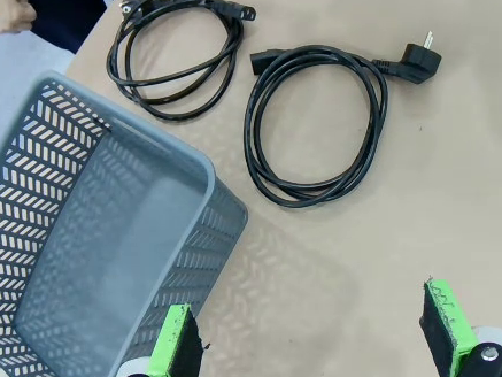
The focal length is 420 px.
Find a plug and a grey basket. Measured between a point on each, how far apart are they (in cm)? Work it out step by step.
Plug: pixel (418, 64), depth ≈ 38.3 cm
Grey basket: pixel (105, 223), depth ≈ 41.3 cm
Gap across the image ≈ 36.3 cm
Depth gap = 41.3 − 38.3 = 3.0 cm
Straight-line distance = √(gap across the image² + depth gap²) = √(36.3² + 3.0²) = 36.4 cm
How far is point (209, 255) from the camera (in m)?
0.334
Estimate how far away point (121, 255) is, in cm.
40.2
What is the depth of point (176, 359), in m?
0.107
